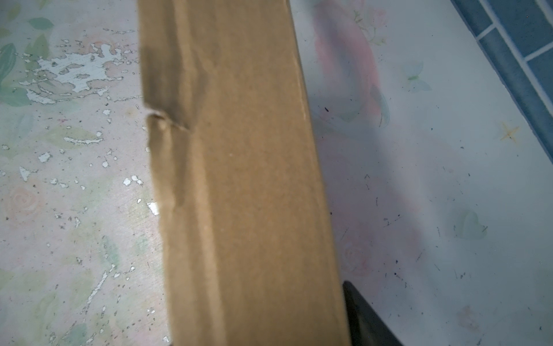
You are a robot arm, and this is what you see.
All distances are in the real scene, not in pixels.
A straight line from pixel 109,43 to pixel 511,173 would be 54.4 centimetres long.
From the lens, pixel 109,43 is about 23.8 centimetres away.
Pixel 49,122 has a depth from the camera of 22.1 centimetres.
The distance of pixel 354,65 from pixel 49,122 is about 37.3 centimetres.
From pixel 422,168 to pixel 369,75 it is 13.4 centimetres.
